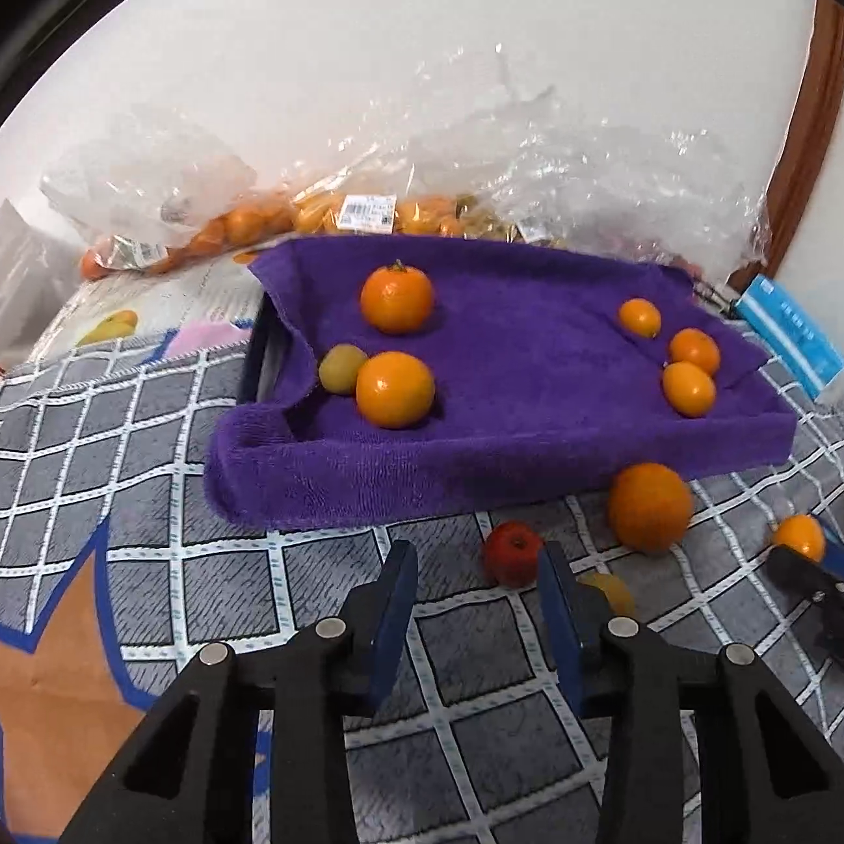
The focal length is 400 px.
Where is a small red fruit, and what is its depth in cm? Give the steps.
Location: (512, 553)
Endpoints: (503, 585), (518, 521)
Span in the image = √((518 - 503)² + (585 - 521)²) = 66 px
Actual span ≈ 2.4 cm
Distance = focal length × actual span / span in the image = 400 × 2.4 / 66 = 14.5 cm
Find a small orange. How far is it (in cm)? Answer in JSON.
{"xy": [798, 537], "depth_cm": 15.1}
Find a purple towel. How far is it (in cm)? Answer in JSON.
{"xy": [537, 402], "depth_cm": 21.0}
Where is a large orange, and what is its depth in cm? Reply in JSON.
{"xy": [651, 508], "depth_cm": 15.2}
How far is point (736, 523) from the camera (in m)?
0.186
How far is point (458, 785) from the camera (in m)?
0.090
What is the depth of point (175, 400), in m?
0.164
